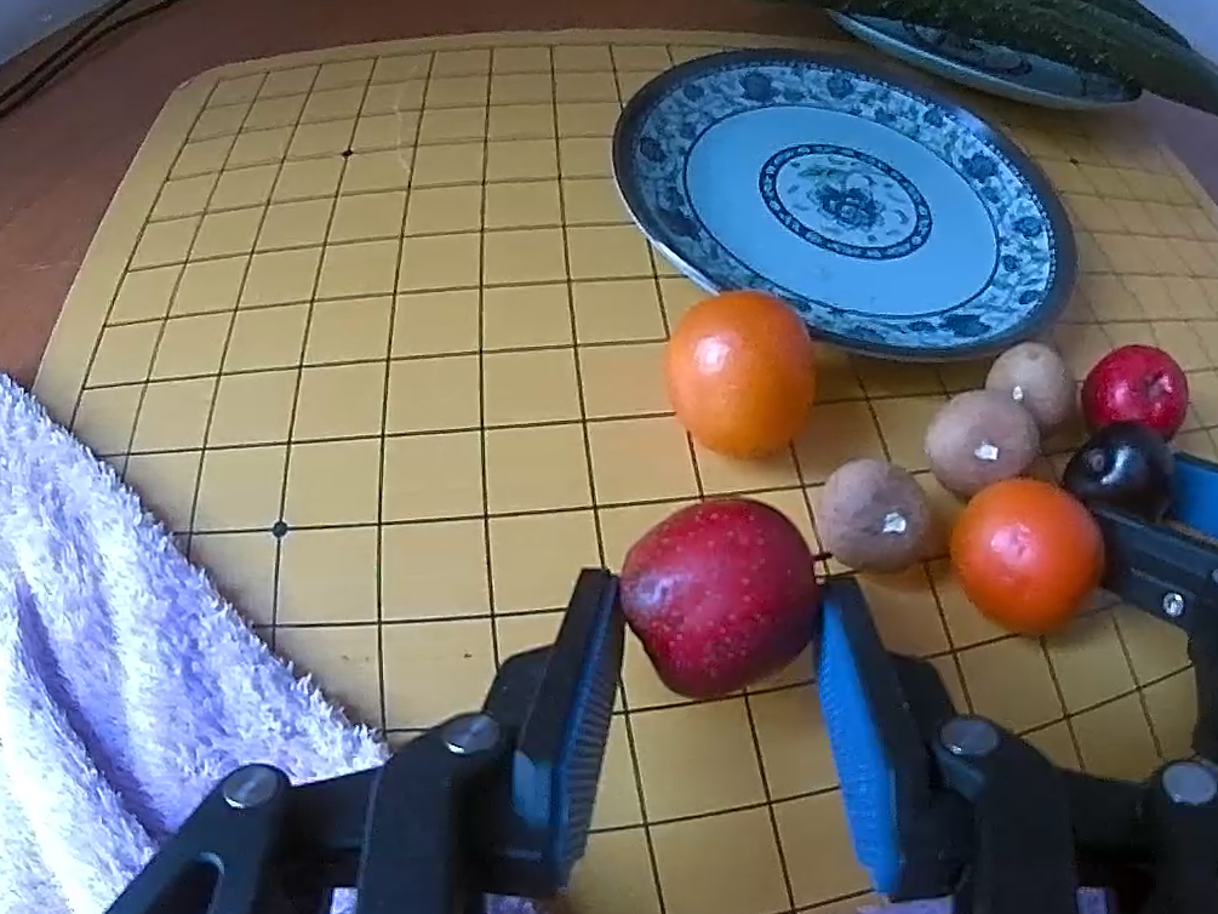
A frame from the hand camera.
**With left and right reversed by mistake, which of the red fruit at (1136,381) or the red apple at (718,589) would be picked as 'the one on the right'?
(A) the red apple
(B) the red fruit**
A

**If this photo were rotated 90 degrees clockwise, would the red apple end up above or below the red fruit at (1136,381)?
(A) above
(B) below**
A

